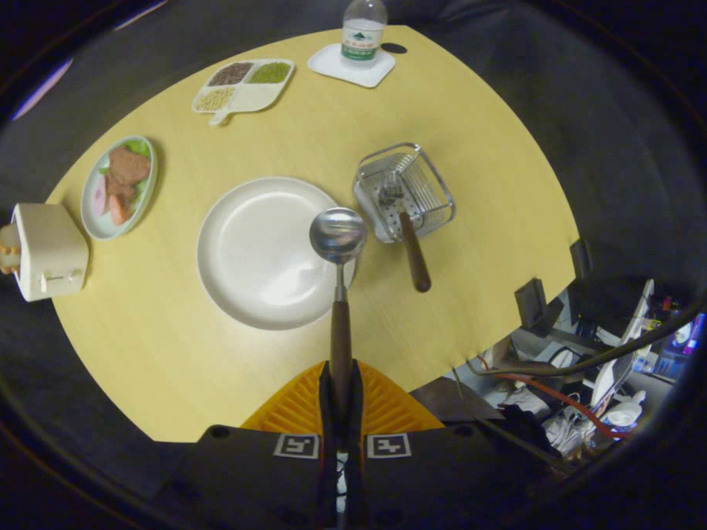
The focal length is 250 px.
<question>Depth-wise, which is further back, the fork at x=406, y=233 or the plate at x=258, y=253?</question>
<answer>plate</answer>
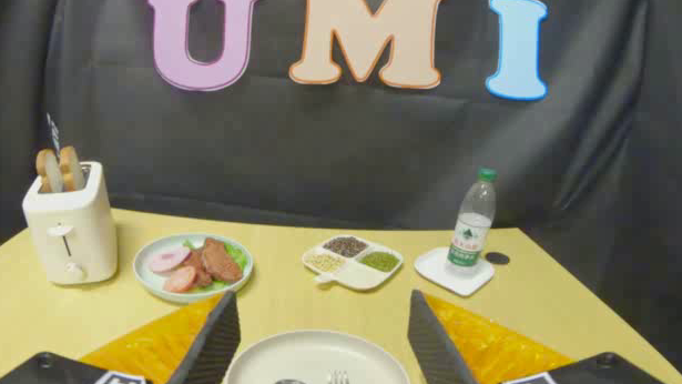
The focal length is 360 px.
<question>Depth-wise, which is further back, the pale round plate at x=317, y=370 or the point at x=253, y=71?</question>
<answer>point at x=253, y=71</answer>
